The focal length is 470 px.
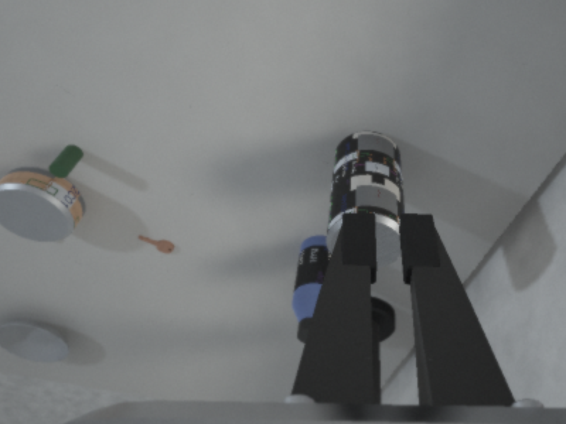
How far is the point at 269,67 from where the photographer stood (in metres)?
0.414

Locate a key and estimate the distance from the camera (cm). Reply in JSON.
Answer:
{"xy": [160, 245], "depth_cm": 59.8}

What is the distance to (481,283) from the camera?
1.827 feet

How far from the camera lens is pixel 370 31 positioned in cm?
37.6

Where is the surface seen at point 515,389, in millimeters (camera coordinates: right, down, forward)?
(229, 174, 447)

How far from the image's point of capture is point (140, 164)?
0.517 m

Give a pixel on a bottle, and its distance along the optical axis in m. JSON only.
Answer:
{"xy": [309, 281], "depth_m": 0.508}

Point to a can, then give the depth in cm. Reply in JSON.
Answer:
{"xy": [368, 190], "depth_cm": 37.7}

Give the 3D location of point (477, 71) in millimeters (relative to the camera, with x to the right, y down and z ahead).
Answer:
(170, -123, 383)

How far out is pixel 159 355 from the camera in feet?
2.587

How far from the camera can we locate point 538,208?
47.2 centimetres

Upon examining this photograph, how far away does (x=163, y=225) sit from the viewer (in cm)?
57.8

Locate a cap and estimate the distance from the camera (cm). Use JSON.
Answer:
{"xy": [65, 161], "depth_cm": 49.4}

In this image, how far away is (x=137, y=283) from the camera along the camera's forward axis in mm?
663
